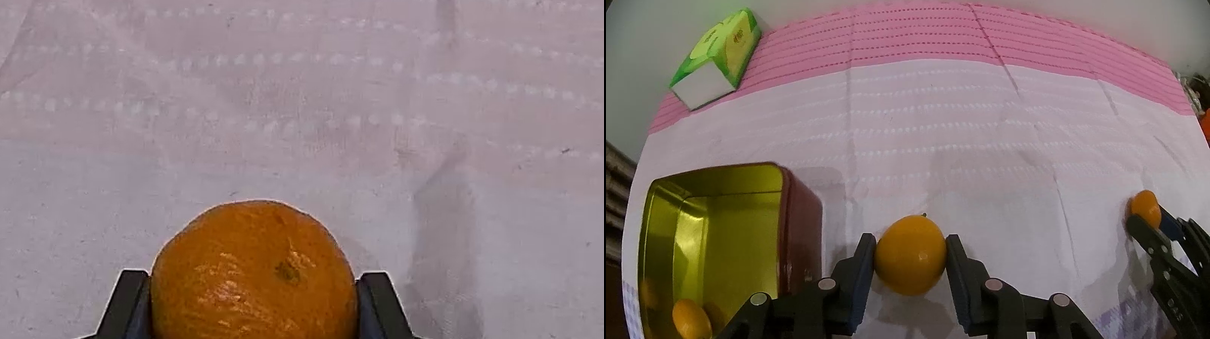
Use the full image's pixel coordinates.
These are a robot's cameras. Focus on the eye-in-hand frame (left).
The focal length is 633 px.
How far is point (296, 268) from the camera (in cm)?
10.6
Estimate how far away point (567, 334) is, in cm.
12.0
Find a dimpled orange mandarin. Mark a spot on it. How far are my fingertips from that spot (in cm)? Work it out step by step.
Where the fingertips would meet: pixel (258, 302), depth ≈ 12.9 cm
Dimpled orange mandarin: pixel (255, 318), depth ≈ 10.1 cm
Ahead = object depth − fingertip depth = 10.1 − 12.9 = -2.8 cm
Right of the fingertips ≈ -0.1 cm
Down from the fingertips ≈ -0.5 cm
Distance = √(ahead² + right² + down²) = √((-2.8)² + (-0.1)² + (-0.5)²) = 2.8 cm
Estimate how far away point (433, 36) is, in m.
0.185
